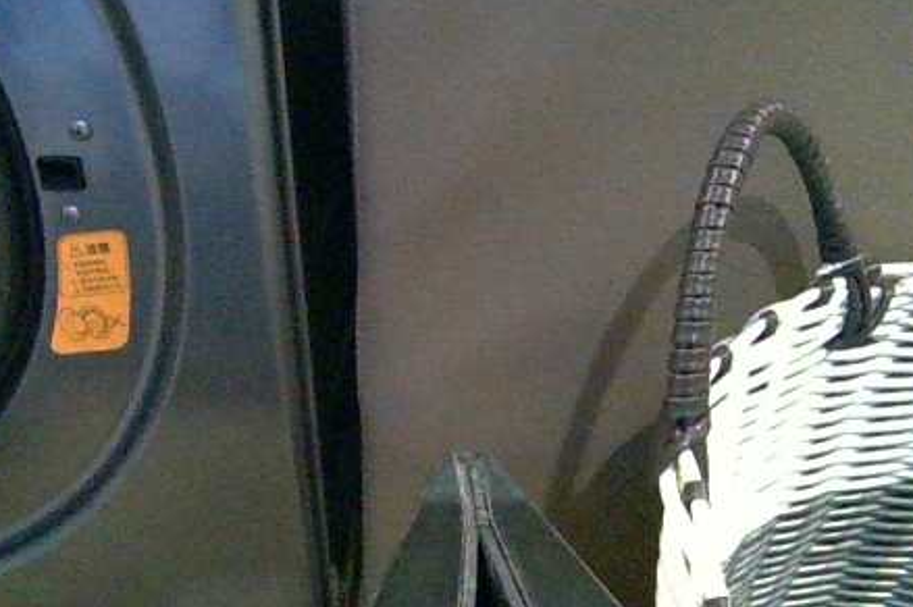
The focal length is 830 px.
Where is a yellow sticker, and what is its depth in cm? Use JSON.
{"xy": [90, 292], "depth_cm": 36.9}
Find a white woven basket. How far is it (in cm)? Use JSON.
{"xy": [876, 487], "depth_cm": 39.9}
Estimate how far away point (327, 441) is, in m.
0.43
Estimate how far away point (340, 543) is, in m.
0.48
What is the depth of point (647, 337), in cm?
38.2
